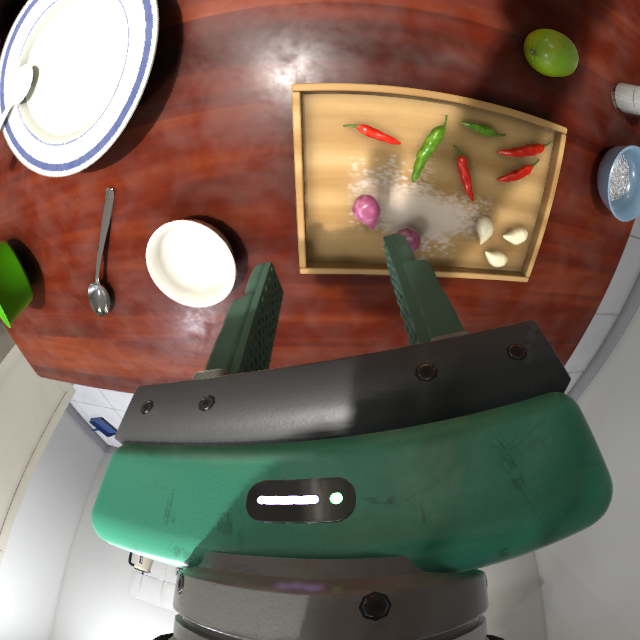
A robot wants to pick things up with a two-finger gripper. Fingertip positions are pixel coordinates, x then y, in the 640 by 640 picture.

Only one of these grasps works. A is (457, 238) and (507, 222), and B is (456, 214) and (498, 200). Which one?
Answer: A

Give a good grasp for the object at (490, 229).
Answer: [[466, 230], [498, 225]]

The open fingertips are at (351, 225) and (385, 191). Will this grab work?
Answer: Yes

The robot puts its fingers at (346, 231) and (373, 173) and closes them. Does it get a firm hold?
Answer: Yes

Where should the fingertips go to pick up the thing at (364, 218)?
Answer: [[351, 225], [385, 191]]

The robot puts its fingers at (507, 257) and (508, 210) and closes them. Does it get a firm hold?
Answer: No

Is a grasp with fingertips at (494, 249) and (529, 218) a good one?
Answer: No

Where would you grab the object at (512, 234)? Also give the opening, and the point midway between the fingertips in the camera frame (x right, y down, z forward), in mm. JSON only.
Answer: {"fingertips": [[510, 218], [514, 248]], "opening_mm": 37, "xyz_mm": [203, -91, 268]}

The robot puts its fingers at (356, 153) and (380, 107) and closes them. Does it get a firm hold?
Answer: Yes

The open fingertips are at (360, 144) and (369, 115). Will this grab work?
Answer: Yes

